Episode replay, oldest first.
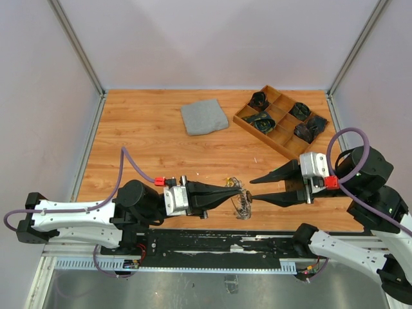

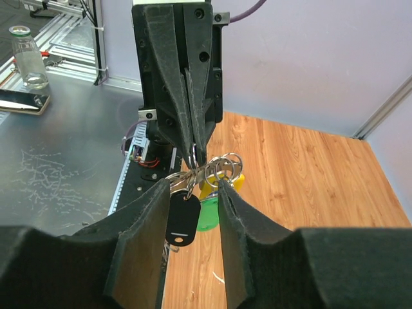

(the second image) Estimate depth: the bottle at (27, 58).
70.7 cm

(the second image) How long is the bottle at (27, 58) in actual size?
17.6 cm

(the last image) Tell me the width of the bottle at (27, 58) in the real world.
7.0 cm

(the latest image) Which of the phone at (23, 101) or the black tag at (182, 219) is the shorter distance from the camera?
The black tag

